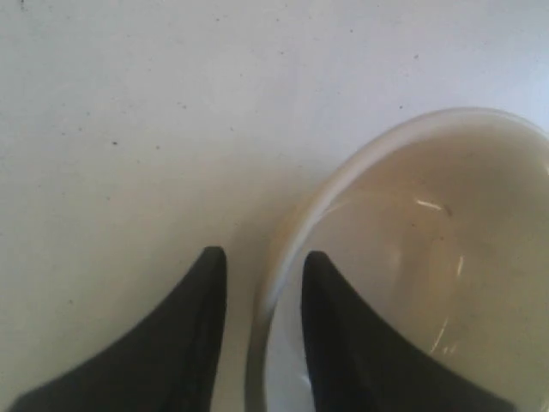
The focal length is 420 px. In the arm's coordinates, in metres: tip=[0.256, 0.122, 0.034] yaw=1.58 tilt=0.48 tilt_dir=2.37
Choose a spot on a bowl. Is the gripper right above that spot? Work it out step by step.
Bowl: pixel (429, 257)
Where the gripper would land: (241, 276)
Gap right in the image ≈ 0.072 m
Gap up in the image ≈ 0.004 m
Image right, in the arm's axes = (cos(yaw), sin(yaw)) = (cos(1.58), sin(1.58)) = (-0.009, 1.000)
Image up, in the arm's axes = (-sin(yaw), cos(yaw)) = (-1.000, -0.009)
Move = gap right · image right + gap up · image up = 0.072 · (-0.009, 1.000) + 0.004 · (-1.000, -0.009) = (-0.005, 0.072) m
New position = tip + move = (0.256, 0.122) + (-0.005, 0.072) = (0.251, 0.194) m
Distance to move = √((-0.005)² + 0.072²) = 0.072 m
Lined up (within 0.02 m)? 0.072 ≥ 0.02, so no
